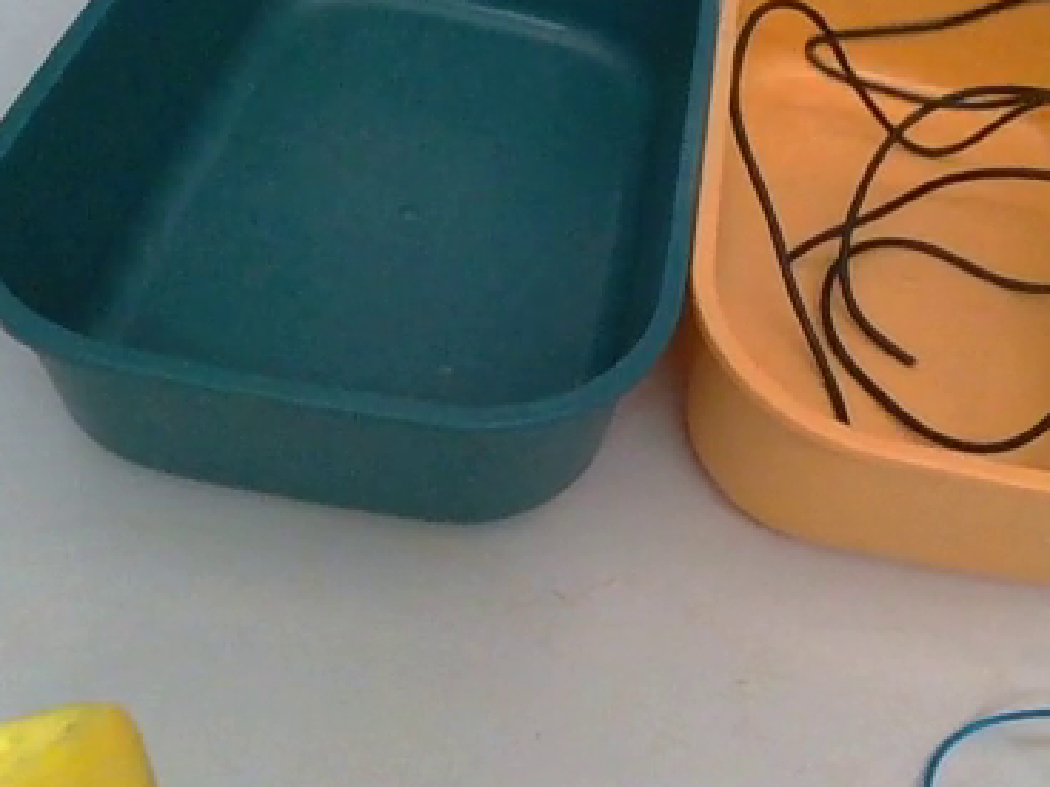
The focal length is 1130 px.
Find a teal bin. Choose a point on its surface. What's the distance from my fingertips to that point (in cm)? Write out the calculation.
Where the fingertips would meet: pixel (711, 760), depth: about 9.4 cm
Teal bin: pixel (326, 218), depth: about 34.6 cm
Ahead = object depth - fingertip depth = 34.6 - 9.4 = 25.2 cm
Right of the fingertips: about -11.4 cm
Down from the fingertips: about -7.3 cm
Distance = sqrt(ahead^2 + right^2 + down^2) = sqrt(25.2^2 + (-11.4)^2 + (-7.3)^2) = 28.6 cm
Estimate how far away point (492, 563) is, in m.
0.285
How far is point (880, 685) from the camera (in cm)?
28.5
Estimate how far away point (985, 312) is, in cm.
37.8
